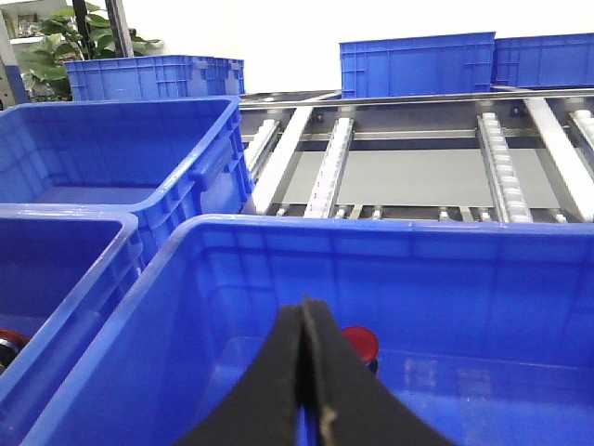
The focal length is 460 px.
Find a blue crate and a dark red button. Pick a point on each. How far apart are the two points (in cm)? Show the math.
Blue crate: at (436, 64), depth ≈ 133.3 cm
Dark red button: at (362, 338), depth ≈ 40.2 cm
Offset across the image ≈ 64.4 cm
Depth offset = 133.3 - 40.2 = 93.1 cm
Straight-line distance = √(offset across the image² + depth offset²) = √(64.4² + 93.1²) = 113.2 cm
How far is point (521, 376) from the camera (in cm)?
43.7
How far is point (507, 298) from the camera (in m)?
0.41
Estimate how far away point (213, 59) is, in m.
1.73
